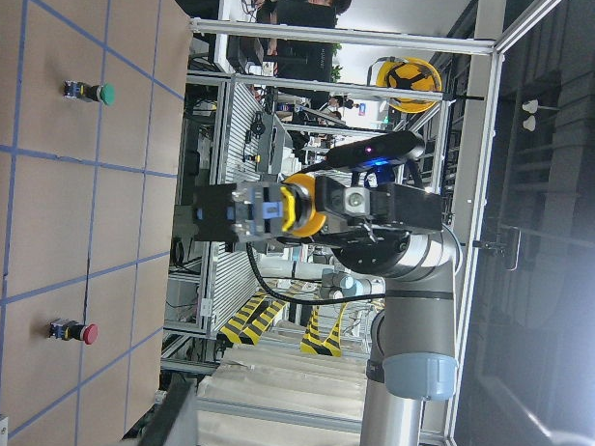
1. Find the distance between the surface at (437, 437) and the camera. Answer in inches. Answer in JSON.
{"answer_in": 57.3}
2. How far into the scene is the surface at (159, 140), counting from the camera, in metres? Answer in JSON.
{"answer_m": 1.233}
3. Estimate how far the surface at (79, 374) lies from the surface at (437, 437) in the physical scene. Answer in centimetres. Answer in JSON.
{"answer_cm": 111.7}
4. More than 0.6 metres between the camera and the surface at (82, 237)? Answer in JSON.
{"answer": true}
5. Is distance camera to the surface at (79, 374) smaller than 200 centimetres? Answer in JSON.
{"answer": true}
